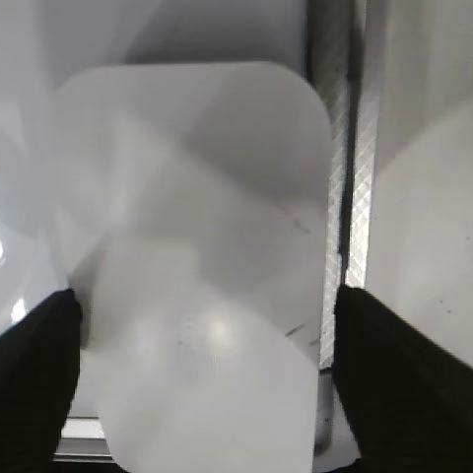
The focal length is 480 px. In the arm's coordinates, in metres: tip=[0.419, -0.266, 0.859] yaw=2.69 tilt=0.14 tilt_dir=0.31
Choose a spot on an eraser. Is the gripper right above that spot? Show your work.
Eraser: pixel (195, 265)
Where the gripper would land: (203, 319)
Error right in the image ≈ -0.001 m
Error up in the image ≈ 0.018 m
Image right, in the arm's axes = (cos(yaw), sin(yaw)) = (cos(2.69), sin(2.69)) = (-0.900, 0.436)
Image up, in the arm's axes = (-sin(yaw), cos(yaw)) = (-0.436, -0.900)
Move = error right × image right + error up × image up = -0.001 × (-0.900, 0.436) + 0.018 × (-0.436, -0.900) = (-0.007, -0.017) m
Target = tip + move = (0.419, -0.266) + (-0.007, -0.017) = (0.412, -0.283) m
Length of the move = √((-0.007)² + (-0.017)²) = 0.018 m
Lined up (within 0.02 m)? 0.018 < 0.02, so yes
